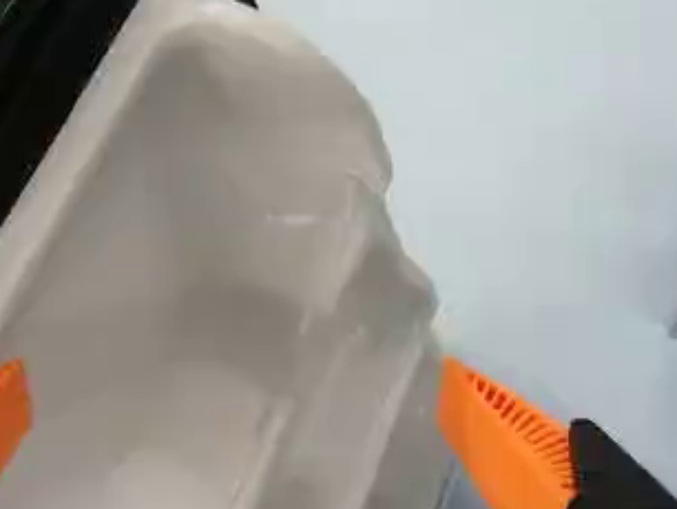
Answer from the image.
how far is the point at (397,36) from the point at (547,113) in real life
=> Looks like 15.5 inches.
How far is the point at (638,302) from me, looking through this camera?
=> Approximately 33.8 inches.
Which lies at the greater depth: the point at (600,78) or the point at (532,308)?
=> The point at (600,78).
